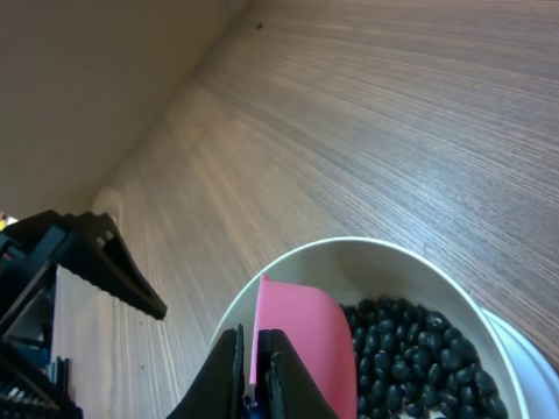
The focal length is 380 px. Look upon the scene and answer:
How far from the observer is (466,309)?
16.6 cm

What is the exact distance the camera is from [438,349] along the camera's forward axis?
7.70 inches

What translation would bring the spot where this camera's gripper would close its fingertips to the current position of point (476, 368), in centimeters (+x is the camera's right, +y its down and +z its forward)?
(9.9, 4.0, 8.8)

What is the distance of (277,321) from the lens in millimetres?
105

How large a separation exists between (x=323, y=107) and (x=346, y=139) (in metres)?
0.07

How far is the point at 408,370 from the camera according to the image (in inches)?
7.91

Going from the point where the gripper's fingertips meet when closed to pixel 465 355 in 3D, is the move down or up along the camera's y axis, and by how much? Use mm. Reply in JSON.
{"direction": "down", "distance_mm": 36}

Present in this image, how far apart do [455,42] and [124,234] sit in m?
0.56

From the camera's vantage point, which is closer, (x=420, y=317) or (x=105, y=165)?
(x=420, y=317)

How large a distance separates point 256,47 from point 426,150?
1.395ft

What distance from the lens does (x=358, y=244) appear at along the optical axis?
0.685ft

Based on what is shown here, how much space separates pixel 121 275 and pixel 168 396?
0.23m

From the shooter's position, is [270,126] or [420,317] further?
[270,126]

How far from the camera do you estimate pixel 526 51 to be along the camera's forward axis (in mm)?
307

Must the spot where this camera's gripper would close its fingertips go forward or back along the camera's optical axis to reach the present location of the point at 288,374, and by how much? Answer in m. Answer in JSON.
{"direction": "back", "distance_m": 0.026}

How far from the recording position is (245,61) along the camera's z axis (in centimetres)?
64.7

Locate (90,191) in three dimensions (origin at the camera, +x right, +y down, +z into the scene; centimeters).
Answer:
(-42.9, -4.1, 82.8)

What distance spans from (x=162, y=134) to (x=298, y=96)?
370 mm

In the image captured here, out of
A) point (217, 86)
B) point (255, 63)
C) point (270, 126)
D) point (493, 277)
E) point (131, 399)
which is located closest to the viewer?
point (493, 277)

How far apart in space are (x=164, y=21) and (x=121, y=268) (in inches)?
25.29

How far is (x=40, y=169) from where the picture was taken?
0.76m

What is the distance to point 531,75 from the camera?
11.59 inches

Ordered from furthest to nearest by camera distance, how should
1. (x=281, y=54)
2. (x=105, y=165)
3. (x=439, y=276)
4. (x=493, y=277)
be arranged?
1. (x=105, y=165)
2. (x=281, y=54)
3. (x=493, y=277)
4. (x=439, y=276)

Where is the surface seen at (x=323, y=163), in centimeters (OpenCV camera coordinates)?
(4.5, -4.8, 39.9)

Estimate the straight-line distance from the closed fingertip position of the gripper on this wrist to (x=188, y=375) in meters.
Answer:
0.33

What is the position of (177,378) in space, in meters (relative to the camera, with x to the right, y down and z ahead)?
(-0.107, 0.178, 0.389)

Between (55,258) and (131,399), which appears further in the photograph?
(131,399)
